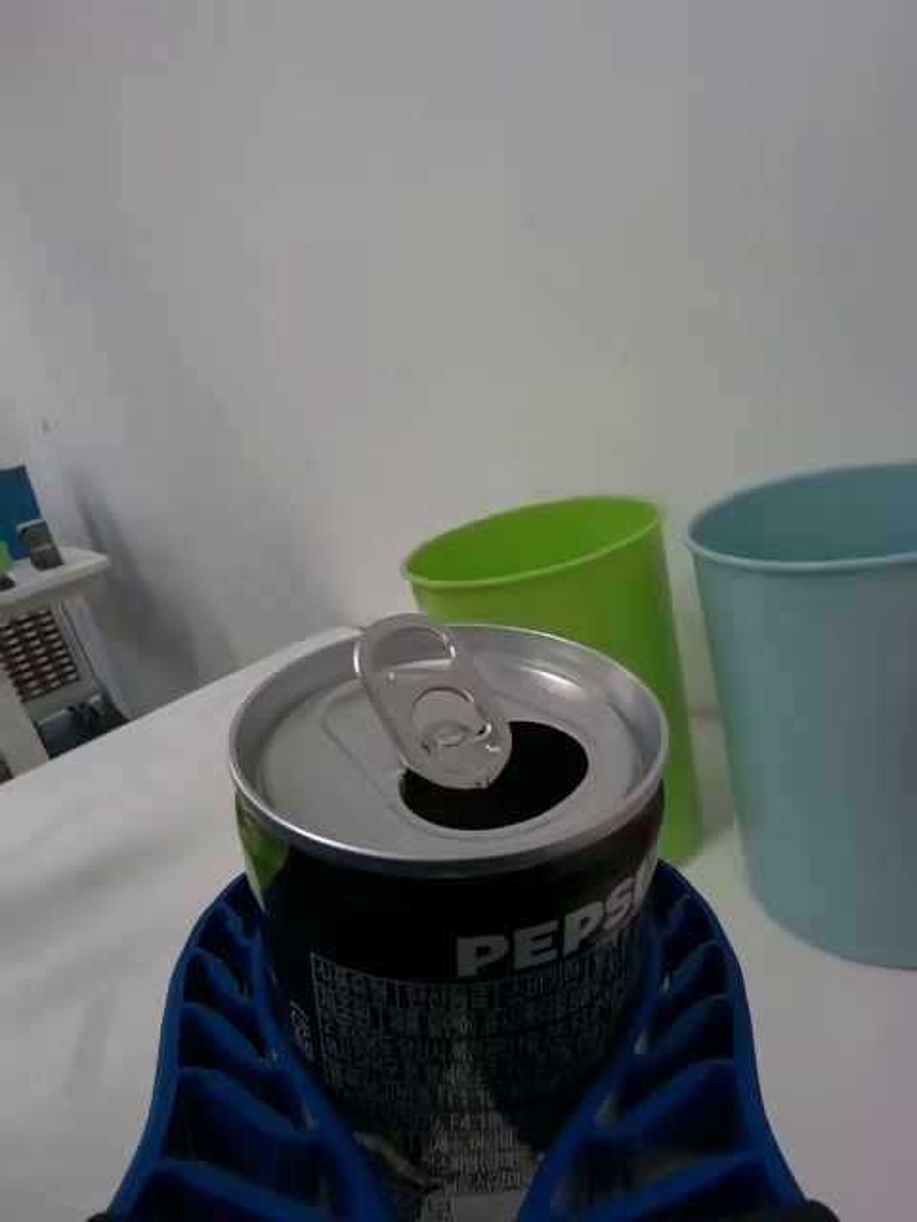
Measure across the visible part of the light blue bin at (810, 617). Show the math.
Physical size: about 25.7 cm
Edges: (802, 476), (802, 936)
Size in the image = 936 - 476 = 460 px
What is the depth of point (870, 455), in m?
0.461
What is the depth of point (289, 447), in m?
1.034
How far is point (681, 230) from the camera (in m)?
0.496
